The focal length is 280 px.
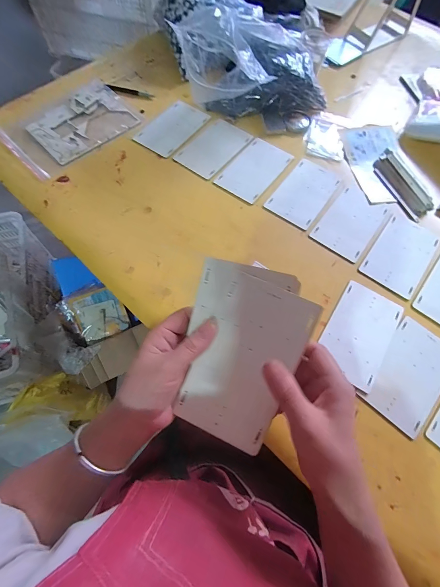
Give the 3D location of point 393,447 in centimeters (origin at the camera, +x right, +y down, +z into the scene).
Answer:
(24.9, 22.1, 40.7)

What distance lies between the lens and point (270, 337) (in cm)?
29.4

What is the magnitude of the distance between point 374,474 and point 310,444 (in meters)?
0.237

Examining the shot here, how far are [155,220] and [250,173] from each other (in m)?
0.228

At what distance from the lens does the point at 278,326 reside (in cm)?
29.4

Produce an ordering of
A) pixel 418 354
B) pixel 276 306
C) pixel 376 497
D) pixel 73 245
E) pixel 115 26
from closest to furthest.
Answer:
pixel 276 306, pixel 376 497, pixel 418 354, pixel 73 245, pixel 115 26

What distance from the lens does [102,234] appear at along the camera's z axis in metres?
0.529

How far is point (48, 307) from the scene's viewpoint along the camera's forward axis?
0.877 metres

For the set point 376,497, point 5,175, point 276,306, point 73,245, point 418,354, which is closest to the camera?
point 276,306

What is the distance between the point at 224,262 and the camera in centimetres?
30.6

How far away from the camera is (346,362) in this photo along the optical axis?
0.450m

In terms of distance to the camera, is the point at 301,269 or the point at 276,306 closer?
the point at 276,306

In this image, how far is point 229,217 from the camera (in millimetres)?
569

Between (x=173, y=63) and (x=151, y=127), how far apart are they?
25.5 cm

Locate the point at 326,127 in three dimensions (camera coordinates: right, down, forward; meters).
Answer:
(0.246, -0.385, 0.675)

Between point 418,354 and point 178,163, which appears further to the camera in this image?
point 178,163

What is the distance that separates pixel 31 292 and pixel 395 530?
3.745 feet

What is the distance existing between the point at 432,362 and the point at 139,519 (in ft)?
1.552

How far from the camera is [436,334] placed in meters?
0.483

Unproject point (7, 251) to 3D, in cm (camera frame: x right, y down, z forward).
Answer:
(-93.8, -18.5, 124.7)

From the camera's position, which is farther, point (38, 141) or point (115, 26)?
point (115, 26)

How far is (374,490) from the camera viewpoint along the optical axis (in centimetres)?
38.4

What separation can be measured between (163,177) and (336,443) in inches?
22.18
